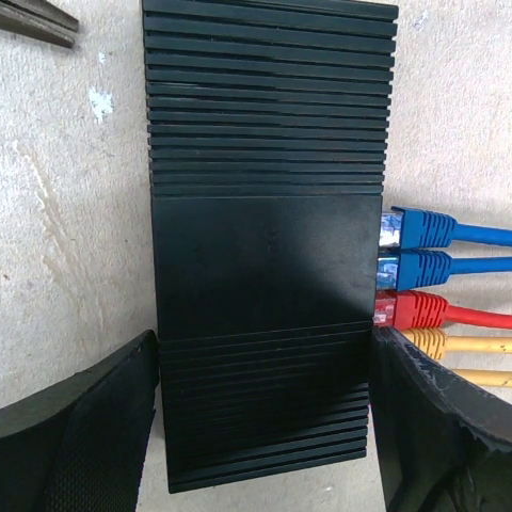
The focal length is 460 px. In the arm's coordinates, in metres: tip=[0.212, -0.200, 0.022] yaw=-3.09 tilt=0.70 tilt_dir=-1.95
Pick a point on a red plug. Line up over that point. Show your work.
Red plug: at (408, 309)
Going straight down, the gripper lands at: (272, 335)
Gap right in the picture ~ 0.048 m
Gap up in the picture ~ 0.005 m
Picture right, in the arm's axes = (cos(yaw), sin(yaw)) = (cos(-3.09), sin(-3.09)) = (-0.999, -0.052)
Picture up, in the arm's axes = (-sin(yaw), cos(yaw)) = (0.052, -0.999)
Move = gap right * picture right + gap up * picture up = 0.048 * (-0.999, -0.052) + 0.005 * (0.052, -0.999) = (-0.048, -0.007) m
New position = tip + move = (0.212, -0.200) + (-0.048, -0.007) = (0.164, -0.207) m
Length of the move = sqrt((-0.048)**2 + (-0.007)**2) = 0.049 m
Lined up already (within 0.02 m)? 0.049 >= 0.02, so no
